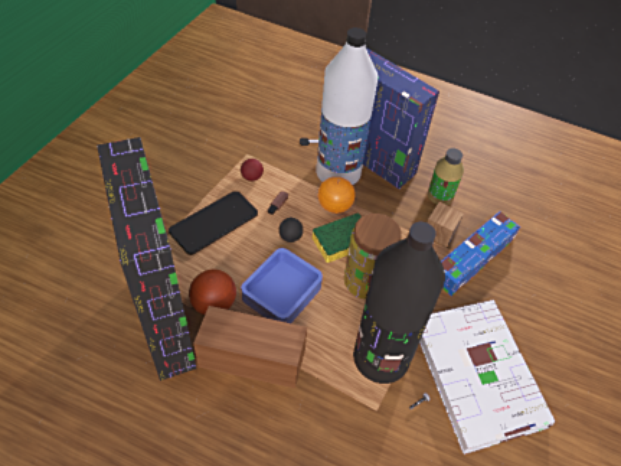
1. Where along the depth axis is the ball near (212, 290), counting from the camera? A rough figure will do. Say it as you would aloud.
eighty-six centimetres
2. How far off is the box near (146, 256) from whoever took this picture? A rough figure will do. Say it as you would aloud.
sixty-two centimetres
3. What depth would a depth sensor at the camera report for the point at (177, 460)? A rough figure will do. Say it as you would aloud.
seventy-nine centimetres
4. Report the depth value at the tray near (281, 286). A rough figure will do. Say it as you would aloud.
ninety-five centimetres
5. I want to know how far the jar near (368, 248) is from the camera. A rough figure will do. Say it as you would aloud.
eighty-four centimetres
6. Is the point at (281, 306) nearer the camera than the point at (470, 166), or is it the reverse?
the point at (281, 306)
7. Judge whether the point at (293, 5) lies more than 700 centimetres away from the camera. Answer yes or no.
no
